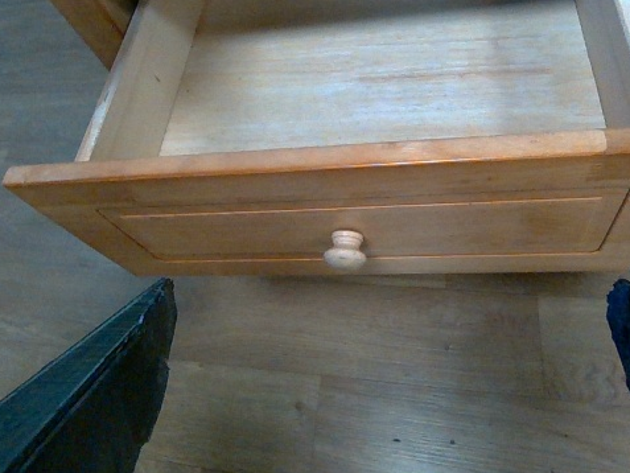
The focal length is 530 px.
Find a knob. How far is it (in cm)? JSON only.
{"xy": [345, 249], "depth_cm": 30.1}
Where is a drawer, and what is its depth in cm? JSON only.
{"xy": [365, 157], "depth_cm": 24.5}
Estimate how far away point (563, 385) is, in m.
0.539
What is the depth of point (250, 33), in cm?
46.7
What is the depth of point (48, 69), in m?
0.999
